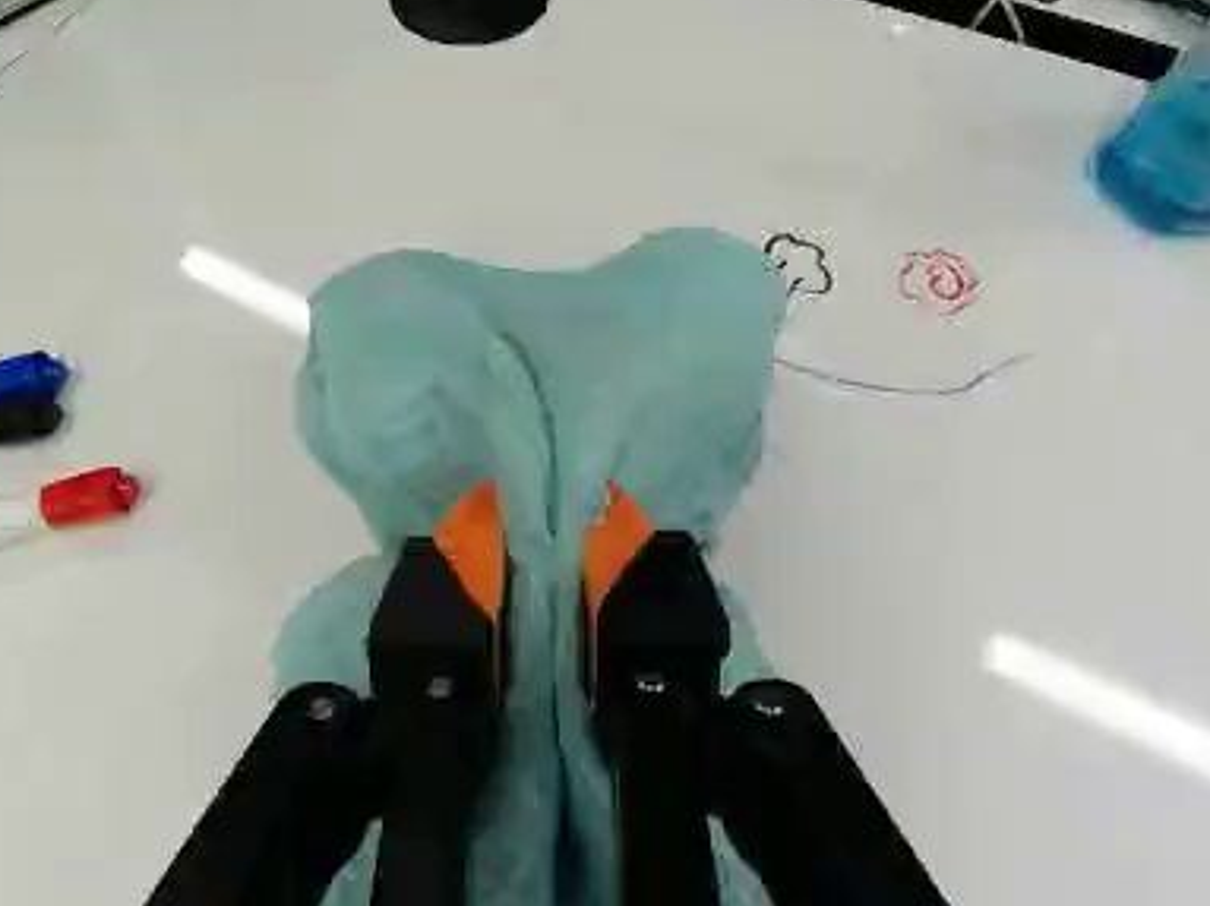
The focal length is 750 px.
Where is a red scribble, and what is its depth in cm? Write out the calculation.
Position in the image: (933, 276)
Opposite edges: (901, 263), (977, 296)
Apparent size = √((977 − 901)² + (296 − 263)²) = 83 px
Physical size ≈ 3.4 cm
Depth = focal length × physical size ÷ apparent size = 750 × 3.4 ÷ 83 = 30.7 cm
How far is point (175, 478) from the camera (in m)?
0.281
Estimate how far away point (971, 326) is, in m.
0.317
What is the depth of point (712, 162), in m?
0.363
